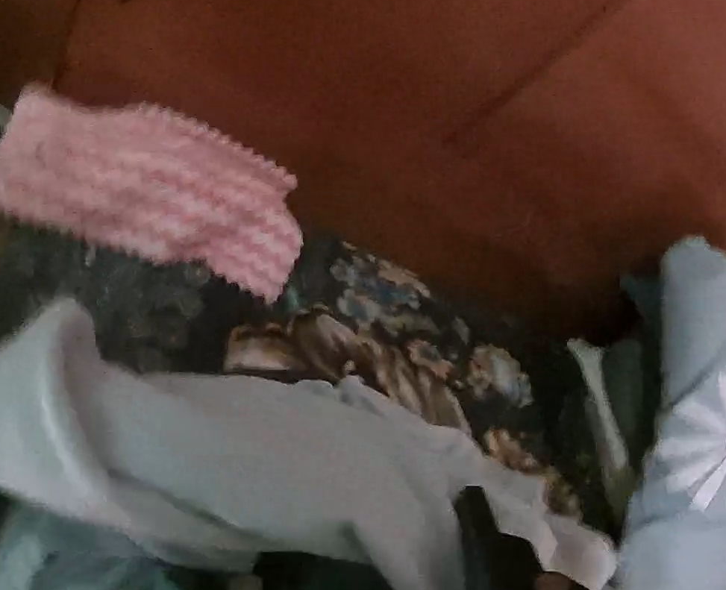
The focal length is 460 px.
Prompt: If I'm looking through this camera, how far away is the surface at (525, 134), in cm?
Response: Looks like 26 centimetres.

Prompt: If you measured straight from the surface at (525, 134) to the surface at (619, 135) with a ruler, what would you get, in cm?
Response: That's roughly 7 centimetres.

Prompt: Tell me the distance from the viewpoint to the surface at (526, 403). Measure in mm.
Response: The surface at (526, 403) sits about 430 millimetres away.

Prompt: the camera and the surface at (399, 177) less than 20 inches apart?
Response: Yes.

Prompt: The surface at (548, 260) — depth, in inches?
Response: I'd say 14 inches.

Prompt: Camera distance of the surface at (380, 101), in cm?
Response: Close to 24 centimetres.

